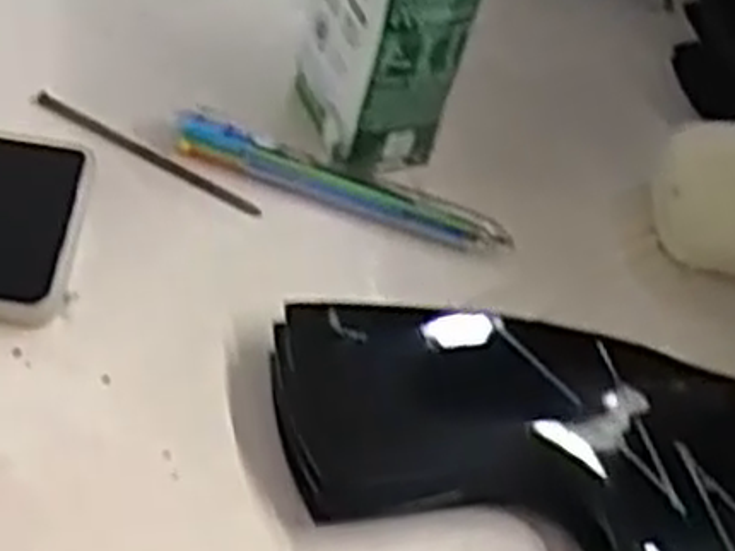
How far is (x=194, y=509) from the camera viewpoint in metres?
0.371

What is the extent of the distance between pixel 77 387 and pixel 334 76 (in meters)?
0.149

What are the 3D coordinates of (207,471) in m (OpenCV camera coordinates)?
(-0.050, 0.060, 0.381)

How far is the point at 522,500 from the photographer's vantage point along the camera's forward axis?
38.0 cm

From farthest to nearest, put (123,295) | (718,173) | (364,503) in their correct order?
1. (718,173)
2. (123,295)
3. (364,503)

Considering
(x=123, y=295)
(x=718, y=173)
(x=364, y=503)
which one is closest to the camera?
(x=364, y=503)

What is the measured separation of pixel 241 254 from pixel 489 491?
117 millimetres

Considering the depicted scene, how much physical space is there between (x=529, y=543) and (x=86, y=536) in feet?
0.431

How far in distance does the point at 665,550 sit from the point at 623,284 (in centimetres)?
11.6

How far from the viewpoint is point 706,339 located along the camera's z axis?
1.503 ft

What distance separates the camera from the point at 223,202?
0.441 metres

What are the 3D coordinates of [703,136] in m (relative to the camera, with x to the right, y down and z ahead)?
(0.121, -0.051, 0.453)

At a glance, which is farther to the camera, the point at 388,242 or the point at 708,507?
the point at 388,242

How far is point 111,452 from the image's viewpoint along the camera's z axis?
1.232ft

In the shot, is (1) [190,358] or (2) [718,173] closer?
(1) [190,358]

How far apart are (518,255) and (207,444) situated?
0.452ft

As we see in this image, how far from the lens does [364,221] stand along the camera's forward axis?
17.47 inches

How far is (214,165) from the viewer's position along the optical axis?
449mm

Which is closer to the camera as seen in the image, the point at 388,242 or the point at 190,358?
the point at 190,358

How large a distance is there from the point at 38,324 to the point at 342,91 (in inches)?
5.36

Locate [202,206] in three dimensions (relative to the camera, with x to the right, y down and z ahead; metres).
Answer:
(-0.060, -0.025, 0.439)

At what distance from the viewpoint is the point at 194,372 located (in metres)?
0.396

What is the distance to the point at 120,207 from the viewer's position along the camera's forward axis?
0.432 meters
